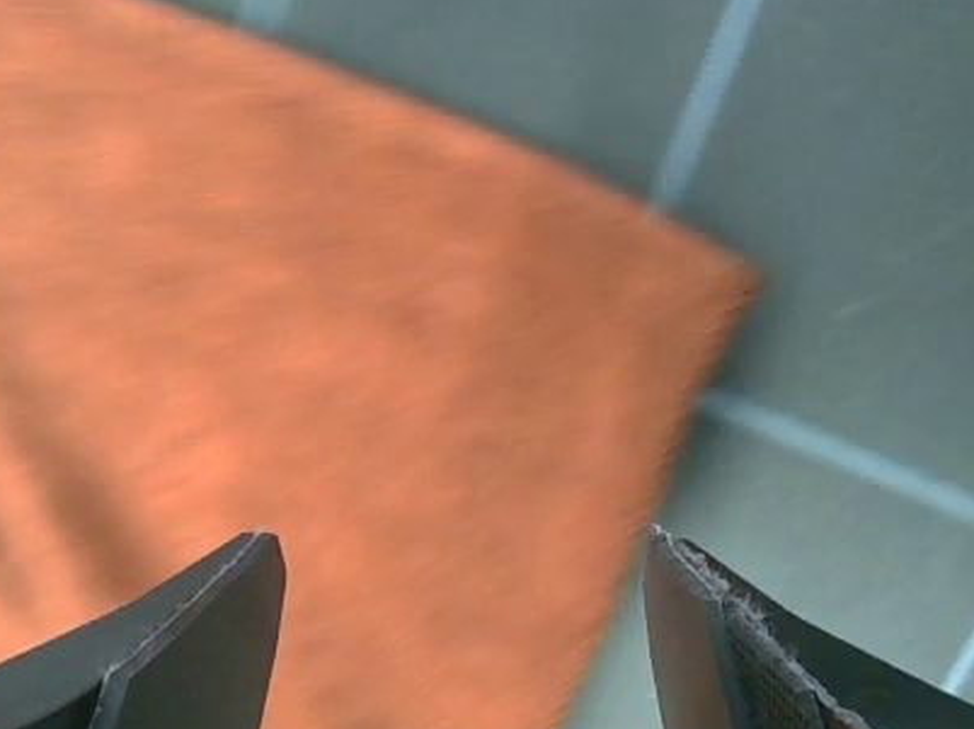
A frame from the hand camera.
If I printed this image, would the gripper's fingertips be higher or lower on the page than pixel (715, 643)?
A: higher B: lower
A
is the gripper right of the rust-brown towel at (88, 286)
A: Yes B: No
A
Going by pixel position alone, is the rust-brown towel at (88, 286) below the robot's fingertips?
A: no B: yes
A
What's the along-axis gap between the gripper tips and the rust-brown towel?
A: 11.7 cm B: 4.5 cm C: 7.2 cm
A
